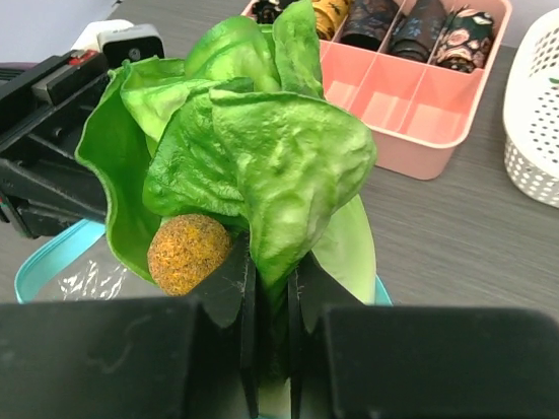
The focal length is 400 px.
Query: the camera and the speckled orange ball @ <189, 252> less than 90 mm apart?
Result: no
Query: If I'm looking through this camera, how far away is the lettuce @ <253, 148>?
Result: ~97 mm
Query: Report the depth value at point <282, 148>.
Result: ~96 mm
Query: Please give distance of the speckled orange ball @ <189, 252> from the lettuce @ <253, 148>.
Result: ~45 mm
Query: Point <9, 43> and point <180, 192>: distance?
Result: ~679 mm
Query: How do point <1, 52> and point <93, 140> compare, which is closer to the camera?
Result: point <93, 140>
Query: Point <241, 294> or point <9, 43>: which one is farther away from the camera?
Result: point <9, 43>
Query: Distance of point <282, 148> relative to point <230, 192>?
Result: ~33 mm
